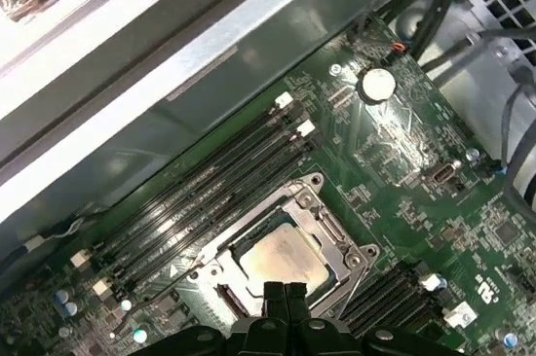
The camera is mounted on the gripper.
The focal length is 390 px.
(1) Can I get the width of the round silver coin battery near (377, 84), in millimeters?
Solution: Somewhere near 24 millimeters.
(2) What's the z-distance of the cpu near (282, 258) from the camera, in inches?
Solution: Looks like 8.9 inches.
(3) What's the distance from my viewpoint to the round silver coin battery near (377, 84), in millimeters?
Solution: Somewhere near 235 millimeters.
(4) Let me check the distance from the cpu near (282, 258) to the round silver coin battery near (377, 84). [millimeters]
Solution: ~119 millimeters
